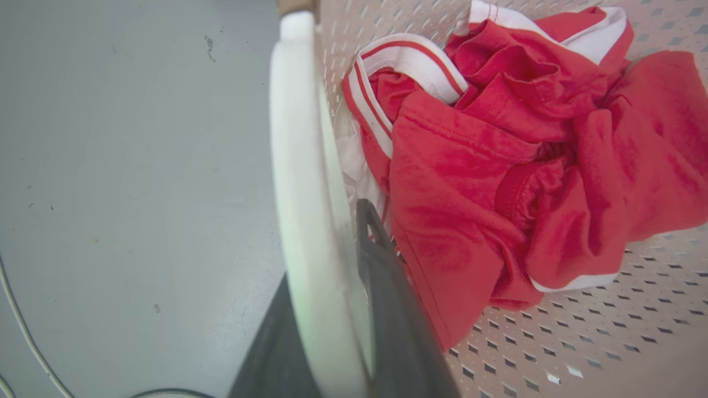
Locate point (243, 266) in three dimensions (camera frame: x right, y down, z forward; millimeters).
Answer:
(-175, 123, 433)

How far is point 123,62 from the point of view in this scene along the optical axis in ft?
1.340

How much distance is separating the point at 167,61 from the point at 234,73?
10.5 cm

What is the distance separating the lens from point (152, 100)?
16.29 inches

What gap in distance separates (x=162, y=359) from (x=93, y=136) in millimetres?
379

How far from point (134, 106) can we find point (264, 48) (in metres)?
0.222

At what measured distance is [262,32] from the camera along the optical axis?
0.419 meters

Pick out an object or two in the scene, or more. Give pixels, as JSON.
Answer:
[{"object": "white side handle", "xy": [298, 166]}, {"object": "crumpled red garment", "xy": [498, 166]}]

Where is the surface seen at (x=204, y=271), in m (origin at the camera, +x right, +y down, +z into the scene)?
(-0.236, 0.132, 0.431)

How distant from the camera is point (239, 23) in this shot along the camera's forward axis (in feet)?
1.368

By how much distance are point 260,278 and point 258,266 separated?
0.020 m

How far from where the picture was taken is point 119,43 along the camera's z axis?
40.7cm

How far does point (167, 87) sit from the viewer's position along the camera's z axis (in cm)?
41.4

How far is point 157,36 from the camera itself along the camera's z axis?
410 millimetres

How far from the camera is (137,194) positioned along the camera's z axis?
42.0 centimetres
